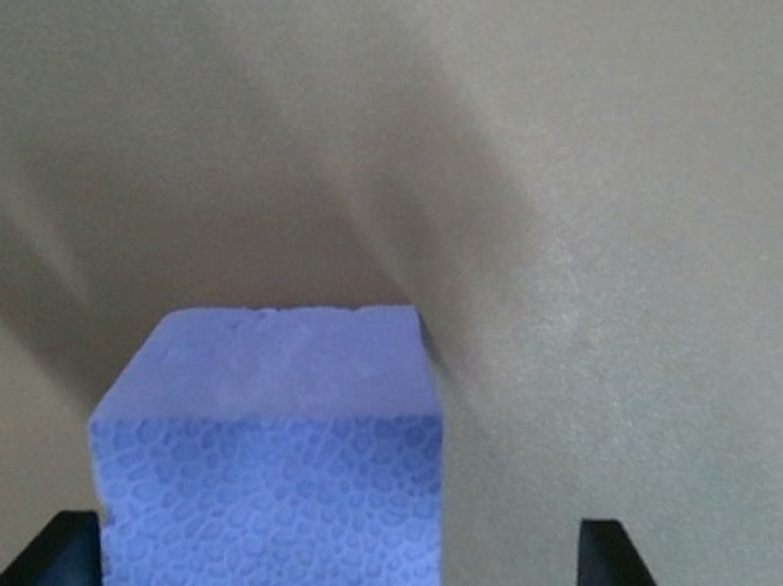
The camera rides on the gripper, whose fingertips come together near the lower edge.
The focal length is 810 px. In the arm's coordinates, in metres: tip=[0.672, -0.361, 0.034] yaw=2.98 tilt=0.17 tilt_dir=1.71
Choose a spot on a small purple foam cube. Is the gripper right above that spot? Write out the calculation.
Small purple foam cube: pixel (273, 507)
Spot straight below the gripper: (340, 560)
Gap right in the image: about -0.011 m
Gap up in the image: about 0.025 m
Image right, in the arm's axes = (cos(yaw), sin(yaw)) = (cos(2.98), sin(2.98)) = (-0.987, 0.161)
Image up, in the arm's axes = (-sin(yaw), cos(yaw)) = (-0.161, -0.987)
Move = gap right * image right + gap up * image up = -0.011 * (-0.987, 0.161) + 0.025 * (-0.161, -0.987) = (0.007, -0.026) m
Goal = tip + move = (0.672, -0.361) + (0.007, -0.026) = (0.679, -0.387) m
Distance to move = sqrt(0.007^2 + (-0.026)^2) = 0.027 m
Lined up (within 0.02 m)? 0.027 >= 0.02, so no
